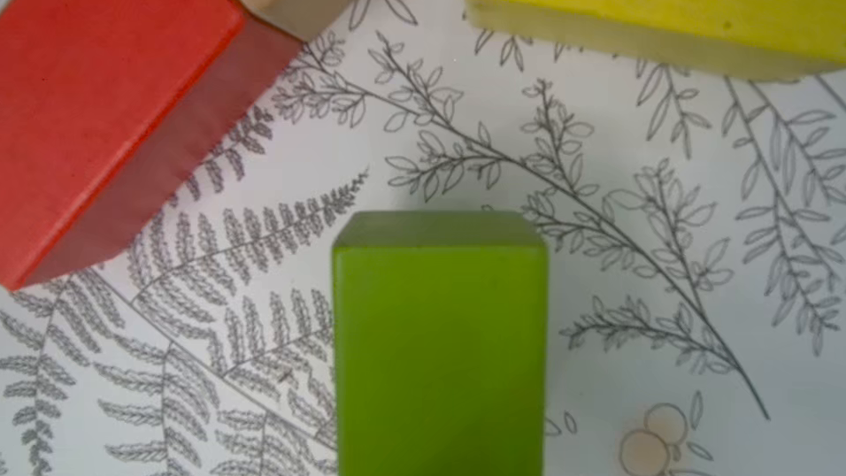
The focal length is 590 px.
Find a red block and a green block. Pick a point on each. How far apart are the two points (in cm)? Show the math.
Red block: at (119, 65), depth ≈ 9.5 cm
Green block: at (438, 275), depth ≈ 8.1 cm
Offset across the image ≈ 5.9 cm
Depth offset = 9.5 - 8.1 = 1.4 cm
Straight-line distance = √(offset across the image² + depth offset²) = √(5.9² + 1.4²) = 6.1 cm
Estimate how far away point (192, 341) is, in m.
0.130
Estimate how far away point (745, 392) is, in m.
0.122
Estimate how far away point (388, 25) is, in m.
0.120
